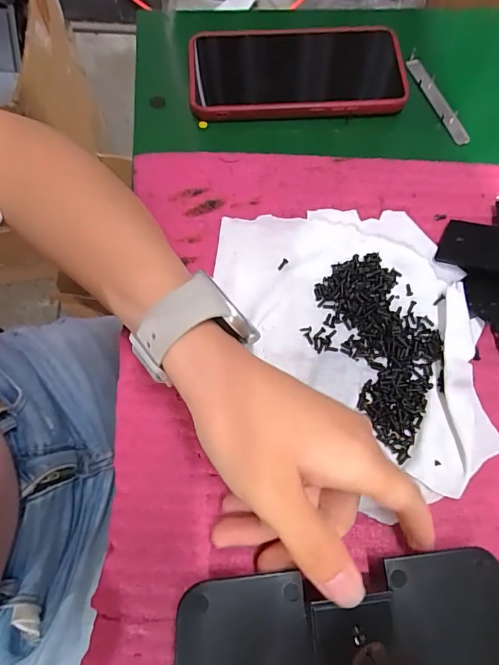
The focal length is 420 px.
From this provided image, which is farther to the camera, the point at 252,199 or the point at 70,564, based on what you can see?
the point at 70,564

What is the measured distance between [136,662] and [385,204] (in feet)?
0.99

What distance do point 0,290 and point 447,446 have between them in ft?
3.94

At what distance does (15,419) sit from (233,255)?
0.845ft

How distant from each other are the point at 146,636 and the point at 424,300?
24.3 cm

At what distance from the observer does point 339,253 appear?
0.905 ft

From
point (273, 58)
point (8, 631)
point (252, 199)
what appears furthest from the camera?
point (273, 58)

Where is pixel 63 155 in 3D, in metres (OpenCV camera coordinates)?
(-0.111, -0.107, 0.268)

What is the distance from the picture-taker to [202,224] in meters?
0.29

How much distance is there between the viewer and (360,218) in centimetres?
28.6

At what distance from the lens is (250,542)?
20.6 centimetres

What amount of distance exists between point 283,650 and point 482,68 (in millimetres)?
522

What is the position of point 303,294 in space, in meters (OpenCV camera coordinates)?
(0.036, -0.024, 0.267)

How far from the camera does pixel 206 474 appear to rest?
0.23 meters

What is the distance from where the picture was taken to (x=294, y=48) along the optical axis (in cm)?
44.3

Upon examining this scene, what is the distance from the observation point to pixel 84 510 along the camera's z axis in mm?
415

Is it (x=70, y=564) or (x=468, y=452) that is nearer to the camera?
(x=468, y=452)

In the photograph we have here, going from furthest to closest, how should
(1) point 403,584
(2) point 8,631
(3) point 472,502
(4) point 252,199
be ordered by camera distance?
(2) point 8,631 > (4) point 252,199 > (3) point 472,502 > (1) point 403,584

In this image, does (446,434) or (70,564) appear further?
(70,564)

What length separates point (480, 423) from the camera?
239 mm

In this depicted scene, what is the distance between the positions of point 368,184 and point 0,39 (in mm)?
709

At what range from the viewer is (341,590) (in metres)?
0.17

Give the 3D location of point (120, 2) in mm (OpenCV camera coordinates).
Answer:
(-383, -1001, 1346)
